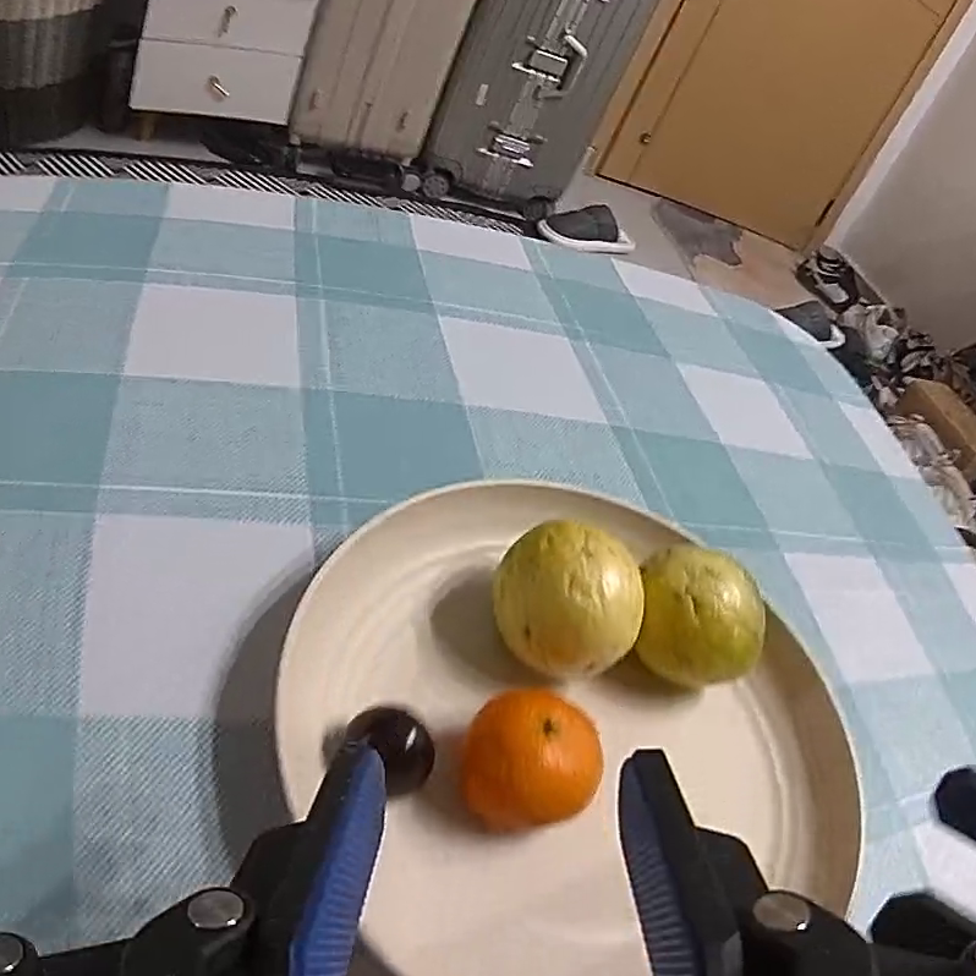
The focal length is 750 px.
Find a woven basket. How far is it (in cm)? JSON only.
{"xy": [17, 15], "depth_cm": 114.1}
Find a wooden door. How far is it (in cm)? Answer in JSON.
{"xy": [818, 39], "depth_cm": 217.6}
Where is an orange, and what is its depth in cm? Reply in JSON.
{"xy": [531, 757], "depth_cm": 24.1}
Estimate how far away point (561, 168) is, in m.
1.880
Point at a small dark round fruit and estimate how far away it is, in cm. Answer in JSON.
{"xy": [402, 743], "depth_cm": 24.1}
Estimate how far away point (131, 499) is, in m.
0.294
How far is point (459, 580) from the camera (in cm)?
32.1
